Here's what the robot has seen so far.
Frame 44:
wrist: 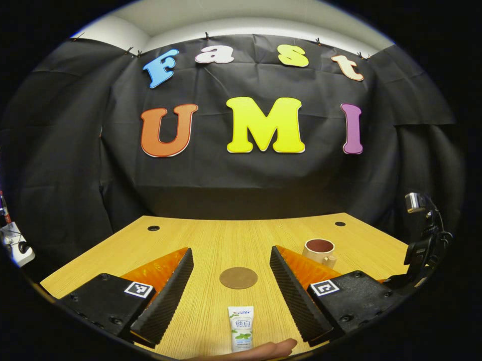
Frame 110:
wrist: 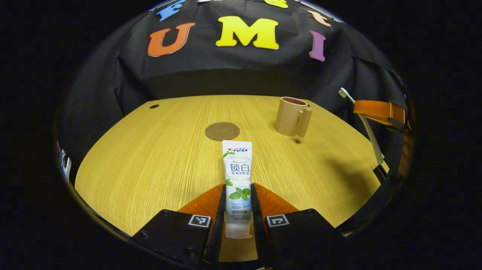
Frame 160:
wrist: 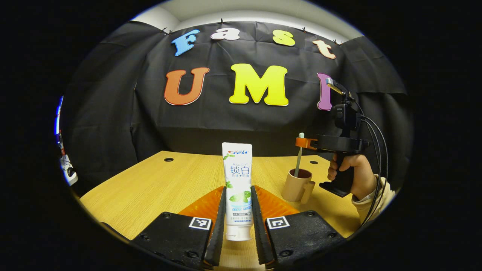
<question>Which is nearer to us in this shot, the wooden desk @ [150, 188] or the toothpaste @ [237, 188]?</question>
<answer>the toothpaste</answer>
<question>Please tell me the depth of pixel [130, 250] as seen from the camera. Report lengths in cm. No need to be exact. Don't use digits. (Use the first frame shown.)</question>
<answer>thirty-six centimetres</answer>
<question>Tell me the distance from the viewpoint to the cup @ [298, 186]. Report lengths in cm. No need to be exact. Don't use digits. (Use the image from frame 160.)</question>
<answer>twenty-nine centimetres</answer>
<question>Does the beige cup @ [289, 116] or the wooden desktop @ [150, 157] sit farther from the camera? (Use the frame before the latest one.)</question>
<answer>the beige cup</answer>
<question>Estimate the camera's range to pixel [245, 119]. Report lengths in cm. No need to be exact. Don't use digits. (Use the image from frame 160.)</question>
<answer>sixty-six centimetres</answer>
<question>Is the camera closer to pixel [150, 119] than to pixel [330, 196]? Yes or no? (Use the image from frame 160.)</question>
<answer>no</answer>
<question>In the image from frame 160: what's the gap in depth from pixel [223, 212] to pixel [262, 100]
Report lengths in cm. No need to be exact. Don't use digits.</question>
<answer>fifty-six centimetres</answer>
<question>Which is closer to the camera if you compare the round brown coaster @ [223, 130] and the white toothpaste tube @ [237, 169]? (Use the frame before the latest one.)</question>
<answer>the white toothpaste tube</answer>
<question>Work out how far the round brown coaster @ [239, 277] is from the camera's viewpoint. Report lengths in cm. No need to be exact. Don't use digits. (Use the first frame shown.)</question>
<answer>thirty-two centimetres</answer>
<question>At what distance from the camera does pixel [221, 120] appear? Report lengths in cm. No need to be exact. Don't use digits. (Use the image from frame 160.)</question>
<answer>sixty-five centimetres</answer>
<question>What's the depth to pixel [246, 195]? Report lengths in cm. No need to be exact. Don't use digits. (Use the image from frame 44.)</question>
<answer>sixty-eight centimetres</answer>
